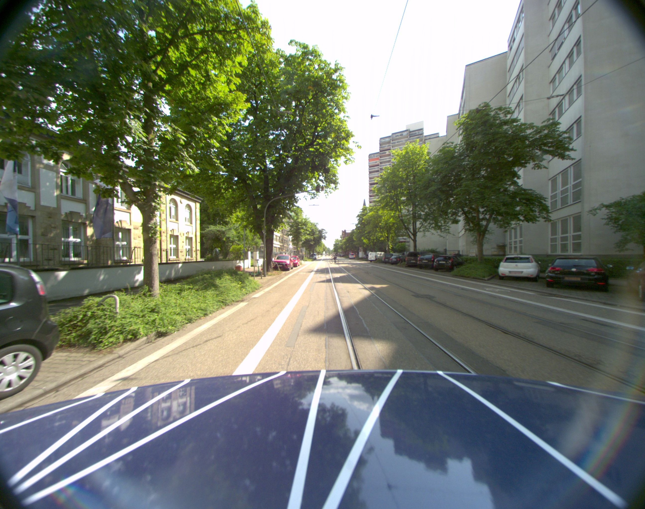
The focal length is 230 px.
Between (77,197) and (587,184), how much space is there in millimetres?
32589

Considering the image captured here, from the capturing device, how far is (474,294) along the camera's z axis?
355 inches

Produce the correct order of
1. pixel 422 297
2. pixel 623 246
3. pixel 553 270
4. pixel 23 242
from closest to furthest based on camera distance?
pixel 422 297 < pixel 553 270 < pixel 23 242 < pixel 623 246

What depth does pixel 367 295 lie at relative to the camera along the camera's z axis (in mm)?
9092

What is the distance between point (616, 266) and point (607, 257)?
136 inches

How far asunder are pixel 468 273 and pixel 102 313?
56.1 feet

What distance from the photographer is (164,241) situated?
66.5ft

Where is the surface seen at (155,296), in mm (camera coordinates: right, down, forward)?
(-4469, 1061, 6029)

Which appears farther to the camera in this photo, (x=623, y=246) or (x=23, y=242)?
(x=623, y=246)

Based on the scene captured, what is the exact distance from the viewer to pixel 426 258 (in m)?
22.3

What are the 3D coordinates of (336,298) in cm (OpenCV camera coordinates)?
(48, 157, 856)

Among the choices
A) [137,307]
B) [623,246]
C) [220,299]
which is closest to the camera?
[137,307]

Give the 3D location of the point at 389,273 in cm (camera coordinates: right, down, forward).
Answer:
(530, 135, 1824)

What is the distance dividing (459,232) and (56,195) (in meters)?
46.3

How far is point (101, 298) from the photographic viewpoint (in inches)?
327

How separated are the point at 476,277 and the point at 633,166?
12298mm

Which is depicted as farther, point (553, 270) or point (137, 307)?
point (553, 270)

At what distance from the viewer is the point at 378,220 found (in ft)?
147

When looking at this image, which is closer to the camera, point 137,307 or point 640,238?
point 137,307

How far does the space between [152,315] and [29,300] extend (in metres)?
2.32

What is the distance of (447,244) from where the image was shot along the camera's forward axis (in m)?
46.2

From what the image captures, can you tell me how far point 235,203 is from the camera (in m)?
19.6

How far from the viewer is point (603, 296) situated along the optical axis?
27.8 ft
